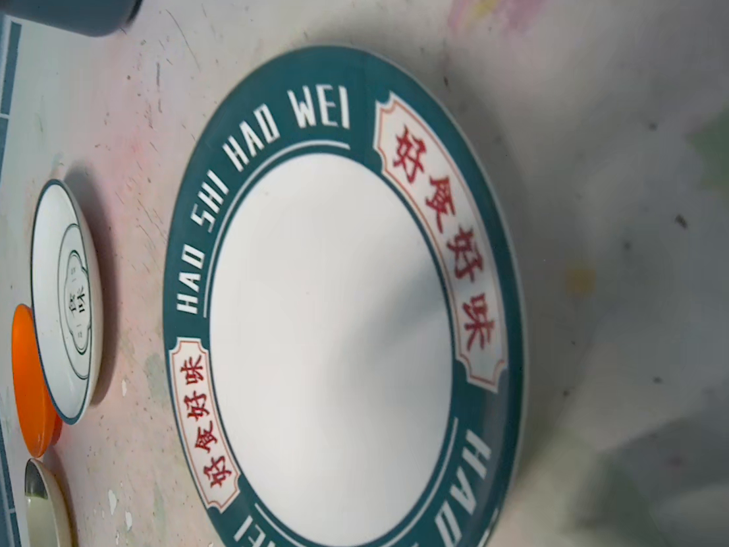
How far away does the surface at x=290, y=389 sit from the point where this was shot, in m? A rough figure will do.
Estimated at 0.17 metres.
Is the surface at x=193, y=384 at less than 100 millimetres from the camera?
No
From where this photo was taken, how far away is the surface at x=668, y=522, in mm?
92 millimetres or so.
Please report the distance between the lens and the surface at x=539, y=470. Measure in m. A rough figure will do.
Maybe 0.11 metres.
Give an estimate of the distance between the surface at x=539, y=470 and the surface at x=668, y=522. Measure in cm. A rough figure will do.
approx 3 centimetres
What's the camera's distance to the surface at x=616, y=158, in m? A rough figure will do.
Its depth is about 0.10 metres.
